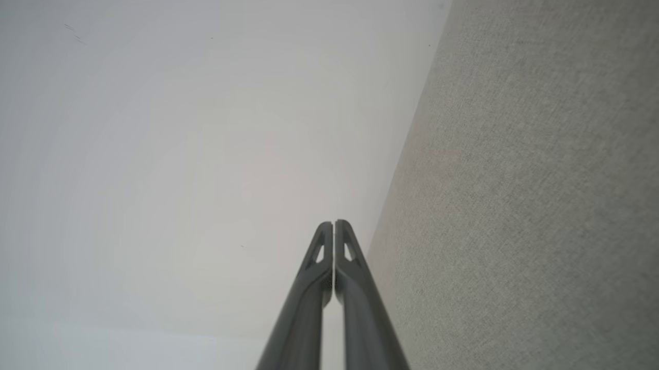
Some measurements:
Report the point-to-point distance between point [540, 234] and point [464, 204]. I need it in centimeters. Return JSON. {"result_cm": 7.3}
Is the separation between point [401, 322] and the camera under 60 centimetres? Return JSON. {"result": true}
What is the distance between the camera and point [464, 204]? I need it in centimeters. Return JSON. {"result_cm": 22.3}
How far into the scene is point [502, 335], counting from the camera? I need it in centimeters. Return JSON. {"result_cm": 16.9}
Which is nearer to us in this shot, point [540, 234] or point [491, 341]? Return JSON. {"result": "point [540, 234]"}
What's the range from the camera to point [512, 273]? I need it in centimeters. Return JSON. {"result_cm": 16.7}
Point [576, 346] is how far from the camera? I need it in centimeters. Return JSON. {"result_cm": 12.5}
